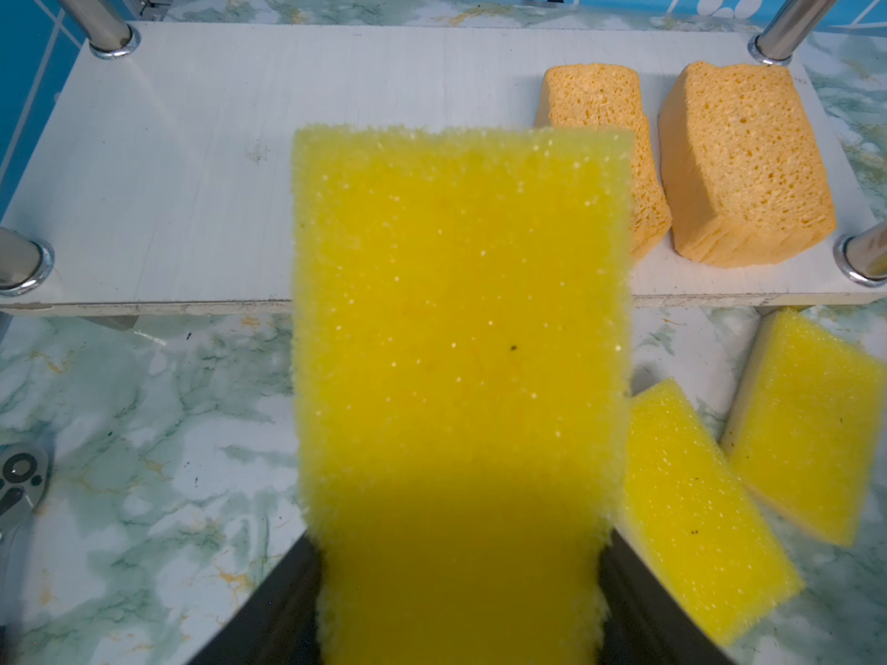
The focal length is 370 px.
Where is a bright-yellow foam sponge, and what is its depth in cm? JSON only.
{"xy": [462, 328], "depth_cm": 7.2}
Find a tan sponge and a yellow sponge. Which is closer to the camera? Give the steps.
Tan sponge: pixel (743, 174), depth ≈ 19.2 cm
Yellow sponge: pixel (799, 441), depth ≈ 22.2 cm
Compare the depths: 19.2 < 22.2
Answer: tan sponge
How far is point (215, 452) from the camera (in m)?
0.228
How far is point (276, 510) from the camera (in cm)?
21.9
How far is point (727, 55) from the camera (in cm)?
26.9
